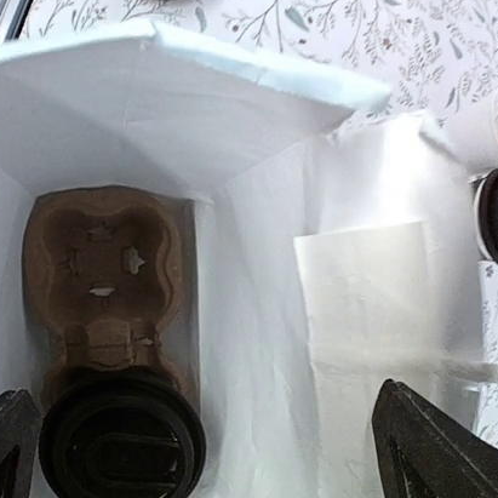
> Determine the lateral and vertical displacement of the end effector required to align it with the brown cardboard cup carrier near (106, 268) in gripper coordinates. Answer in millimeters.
Left by 65 mm and down by 72 mm
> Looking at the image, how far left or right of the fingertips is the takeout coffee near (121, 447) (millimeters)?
Left by 39 mm
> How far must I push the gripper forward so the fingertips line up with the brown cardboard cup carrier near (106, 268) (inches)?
6.8 in
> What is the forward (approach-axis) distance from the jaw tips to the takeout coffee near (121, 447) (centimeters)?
4.7 cm
